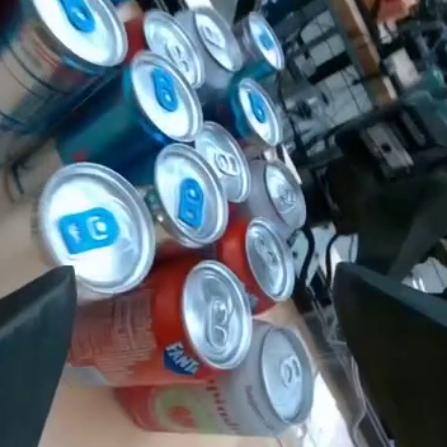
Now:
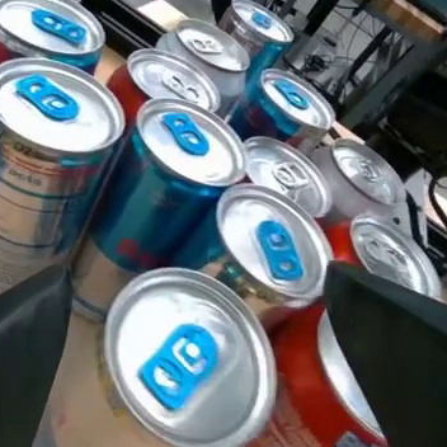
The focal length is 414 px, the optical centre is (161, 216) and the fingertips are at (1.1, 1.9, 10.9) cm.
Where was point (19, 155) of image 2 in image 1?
[36, 37]
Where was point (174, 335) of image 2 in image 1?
[92, 211]
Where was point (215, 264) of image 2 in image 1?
[141, 189]
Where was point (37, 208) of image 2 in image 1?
[28, 87]
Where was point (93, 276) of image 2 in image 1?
[41, 170]
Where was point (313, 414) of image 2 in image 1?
[161, 325]
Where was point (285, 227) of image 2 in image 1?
[202, 190]
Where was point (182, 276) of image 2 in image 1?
[114, 178]
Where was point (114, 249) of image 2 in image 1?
[69, 154]
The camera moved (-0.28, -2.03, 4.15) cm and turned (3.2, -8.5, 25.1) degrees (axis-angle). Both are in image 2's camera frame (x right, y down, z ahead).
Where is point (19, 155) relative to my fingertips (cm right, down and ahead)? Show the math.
Same point in image 1: (36, 37)
Lens distortion: small
With the camera's turn undone = (36, 37) rotated by (-3.2, 8.5, -25.1) degrees = (46, 123)
Parallax in y = 123 − 155 = -32 px
Pixels from centre = 123 − 216 = -93 px
Depth = (focal length × move down − pixels from centre × move ahead) ÷ parallax = (414 × (-2.03) − (-93) × 4.15) ÷ (-32) = (-840.42 − (-385.95)) ÷ (-32) = -454.47 ÷ (-32) = 14.2 cm
Right of the camera = (x − centre x) × depth ÷ focal length = (19 − 161) × 14.2 ÷ 414 = -4.9 cm
Down from the camera = (y − centre y) × depth ÷ focal length = (155 − 216) × 14.2 ÷ 414 = -2.1 cm
From the fingertips = (right, down, depth) − fingertips = (-4.9, -2.1, 14.2) − (1.1, 1.9, 10.9) = (-6.0, -4.0, 3.3) cm
If I closed now, would that point be between the fingertips? no
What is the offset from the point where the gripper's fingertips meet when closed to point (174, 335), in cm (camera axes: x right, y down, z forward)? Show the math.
Same point in image 1: (92, 211)
Lens distortion: small
With the camera's turn undone = (92, 211) rotated by (-3.2, 8.5, -25.1) degrees = (161, 250)
Parallax in y = 250 − 335 = -85 px
Pixels from centre = 250 − 216 = 34 px
Depth = (focal length × move down − pixels from centre × move ahead) ÷ parallax = (414 × (-2.03) − 34 × 4.15) ÷ (-85) = (-840.42 − 141.1) ÷ (-85) = -981.52 ÷ (-85) = 11.5 cm
Right of the camera = (x − centre x) × depth ÷ focal length = (174 − 161) × 11.5 ÷ 414 = 0.4 cm
Down from the camera = (y − centre y) × depth ÷ focal length = (335 − 216) × 11.5 ÷ 414 = 3.3 cm
From the fingertips = (right, down, depth) − fingertips = (0.4, 3.3, 11.5) − (1.1, 1.9, 10.9) = (-0.7, 1.4, 0.6) cm
If I closed now, would that point be between the fingertips? maybe
